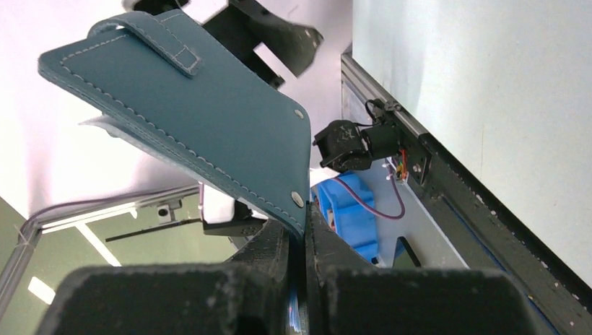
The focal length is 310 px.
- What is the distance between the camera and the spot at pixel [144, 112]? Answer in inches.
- Roughly 3.6 in.
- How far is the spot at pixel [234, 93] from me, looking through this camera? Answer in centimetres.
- The camera is 13.4 cm from the spot at pixel [234, 93].
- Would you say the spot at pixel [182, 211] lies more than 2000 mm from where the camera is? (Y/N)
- N
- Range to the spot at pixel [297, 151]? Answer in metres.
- Its depth is about 0.141 m.
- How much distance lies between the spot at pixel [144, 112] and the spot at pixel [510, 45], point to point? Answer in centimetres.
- Just about 34.7 cm.
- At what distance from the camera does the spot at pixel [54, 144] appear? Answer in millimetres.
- The spot at pixel [54, 144] sits about 760 mm away.
